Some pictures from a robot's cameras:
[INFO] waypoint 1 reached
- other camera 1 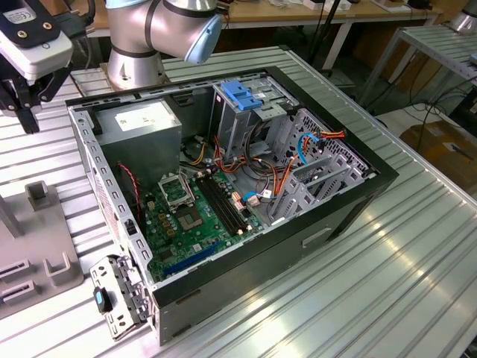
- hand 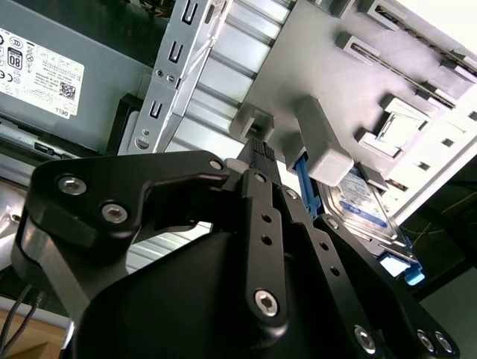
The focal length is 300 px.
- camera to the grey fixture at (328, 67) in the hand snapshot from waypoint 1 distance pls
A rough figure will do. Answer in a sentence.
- Seen from the camera, the grey fixture at (328, 67) in the hand snapshot from waypoint 1 lies at a depth of 32 centimeters.
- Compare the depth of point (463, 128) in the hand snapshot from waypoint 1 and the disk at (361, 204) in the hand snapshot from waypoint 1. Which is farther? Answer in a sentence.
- Of the two, point (463, 128) in the hand snapshot from waypoint 1 and the disk at (361, 204) in the hand snapshot from waypoint 1, the farther is point (463, 128) in the hand snapshot from waypoint 1.
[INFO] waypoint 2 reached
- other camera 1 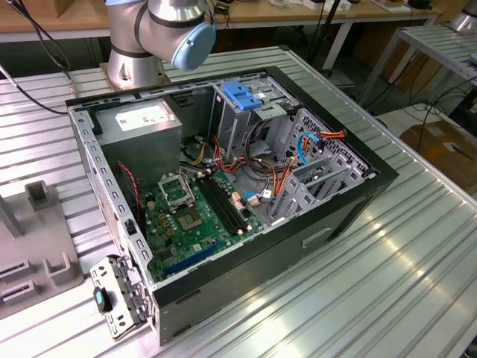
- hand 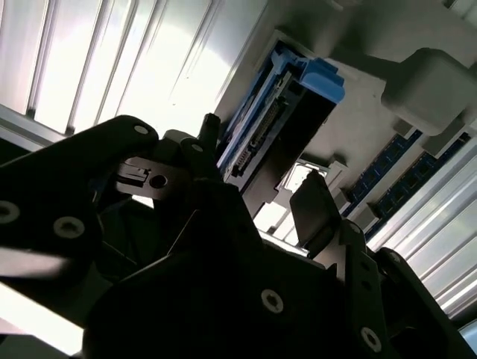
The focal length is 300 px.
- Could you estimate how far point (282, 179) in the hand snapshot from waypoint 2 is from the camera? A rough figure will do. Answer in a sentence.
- The photo places point (282, 179) in the hand snapshot from waypoint 2 at a depth of 13 centimeters.
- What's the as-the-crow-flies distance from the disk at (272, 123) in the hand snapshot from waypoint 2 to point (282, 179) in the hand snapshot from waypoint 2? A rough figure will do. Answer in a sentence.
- The vector from the disk at (272, 123) in the hand snapshot from waypoint 2 to point (282, 179) in the hand snapshot from waypoint 2 has a length of 3 centimeters.
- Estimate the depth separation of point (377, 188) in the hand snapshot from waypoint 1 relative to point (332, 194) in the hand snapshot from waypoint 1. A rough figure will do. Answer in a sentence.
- Taking point (332, 194) in the hand snapshot from waypoint 1 as the reference, point (377, 188) in the hand snapshot from waypoint 1 is farther away by 7 centimeters.
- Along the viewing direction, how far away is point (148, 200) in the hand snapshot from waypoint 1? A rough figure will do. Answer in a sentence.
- Point (148, 200) in the hand snapshot from waypoint 1 has a depth from the camera of 9 centimeters.
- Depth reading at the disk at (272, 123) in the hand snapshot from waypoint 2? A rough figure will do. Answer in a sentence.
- Along the camera's viewing axis, the disk at (272, 123) in the hand snapshot from waypoint 2 is 12 centimeters out.
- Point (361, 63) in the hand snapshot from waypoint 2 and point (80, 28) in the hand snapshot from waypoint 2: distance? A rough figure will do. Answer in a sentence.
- The estimated distance from point (80, 28) in the hand snapshot from waypoint 2 to point (361, 63) in the hand snapshot from waypoint 2 is 23 centimeters.
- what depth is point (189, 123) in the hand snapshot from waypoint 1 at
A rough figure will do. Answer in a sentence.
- From where the picture was taken, point (189, 123) in the hand snapshot from waypoint 1 is about 38 centimeters away.
